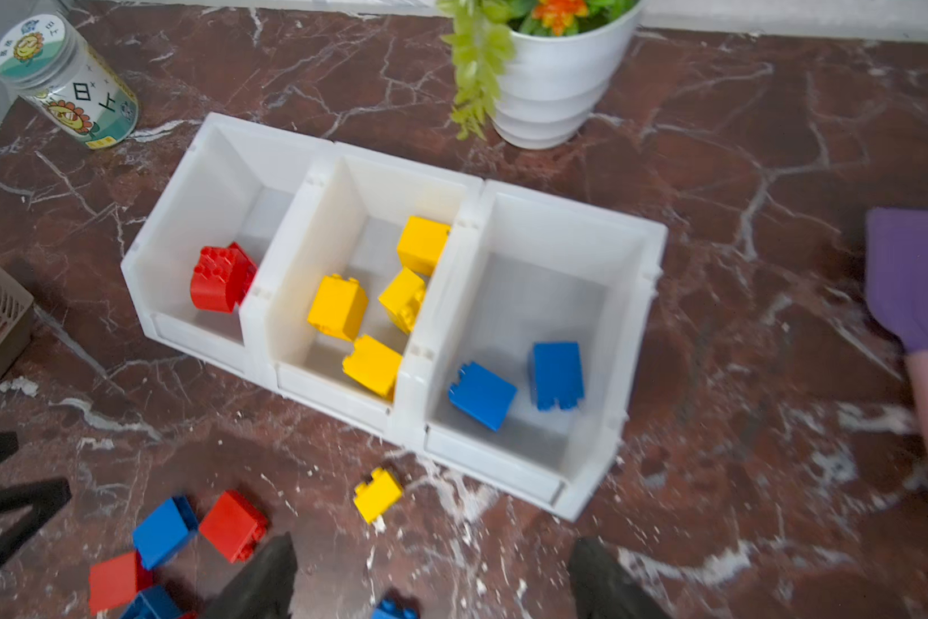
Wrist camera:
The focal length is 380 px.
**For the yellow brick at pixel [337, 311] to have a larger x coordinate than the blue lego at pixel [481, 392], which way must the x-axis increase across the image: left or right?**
Left

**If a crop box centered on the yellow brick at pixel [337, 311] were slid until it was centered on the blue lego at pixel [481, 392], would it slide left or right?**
Right

